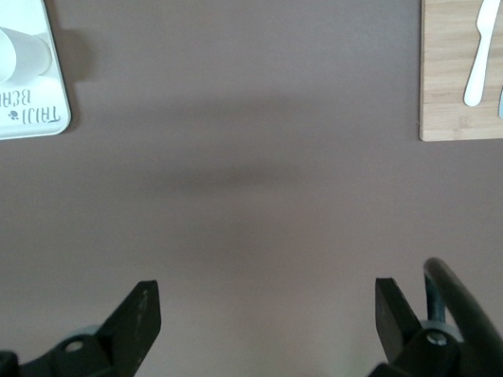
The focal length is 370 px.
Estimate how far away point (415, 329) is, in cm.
11.3
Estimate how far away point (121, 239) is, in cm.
60.7
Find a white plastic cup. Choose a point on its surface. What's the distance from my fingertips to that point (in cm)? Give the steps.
Where the fingertips would meet: at (267, 284), depth ≈ 16.4 cm
White plastic cup: at (18, 57), depth ≈ 46.6 cm
Forward = object depth − fingertip depth = 46.6 − 16.4 = 30.2 cm
Right of the fingertips ≈ -33.9 cm
Down from the fingertips ≈ -18.0 cm
Distance = √(forward² + right² + down²) = √(30.2² + (-33.9)² + (-18.0)²) = 48.8 cm
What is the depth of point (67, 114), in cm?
55.7
